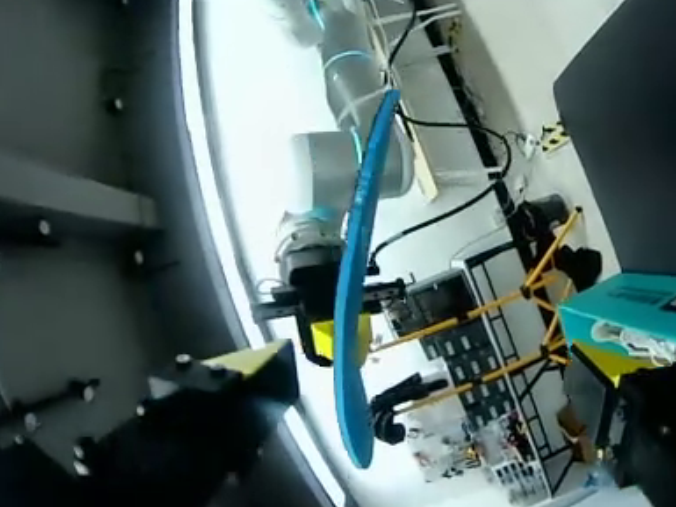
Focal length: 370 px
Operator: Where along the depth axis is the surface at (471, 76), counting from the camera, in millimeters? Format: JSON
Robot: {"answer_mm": 2763}
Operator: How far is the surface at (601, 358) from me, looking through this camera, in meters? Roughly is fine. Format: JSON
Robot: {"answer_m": 0.07}
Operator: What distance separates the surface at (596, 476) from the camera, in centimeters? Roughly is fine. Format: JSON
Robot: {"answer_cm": 215}
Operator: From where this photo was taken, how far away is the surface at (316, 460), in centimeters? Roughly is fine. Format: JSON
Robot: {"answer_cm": 294}
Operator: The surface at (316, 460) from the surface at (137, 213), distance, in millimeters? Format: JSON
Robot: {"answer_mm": 2576}
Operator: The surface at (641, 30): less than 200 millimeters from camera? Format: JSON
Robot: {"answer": false}
